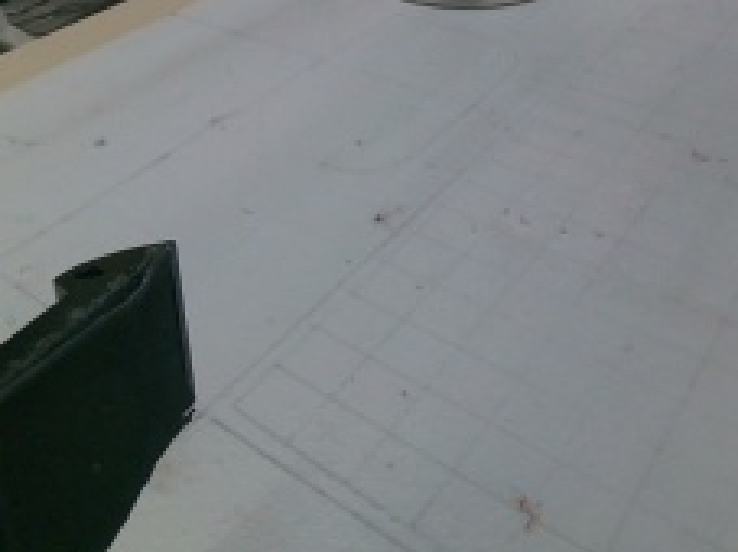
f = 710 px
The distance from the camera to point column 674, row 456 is 20 centimetres.
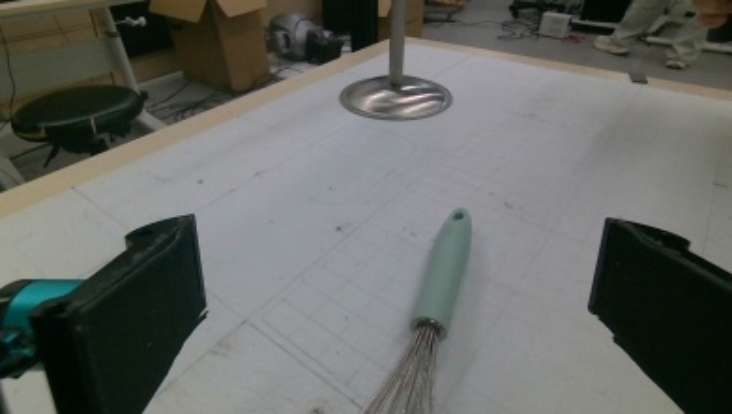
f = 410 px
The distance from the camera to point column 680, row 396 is 7 centimetres.
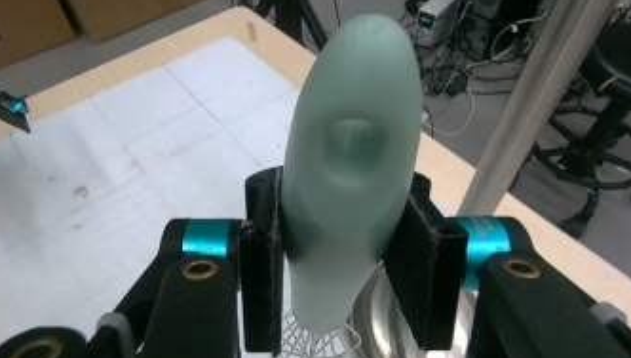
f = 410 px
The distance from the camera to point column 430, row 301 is 8 centimetres.
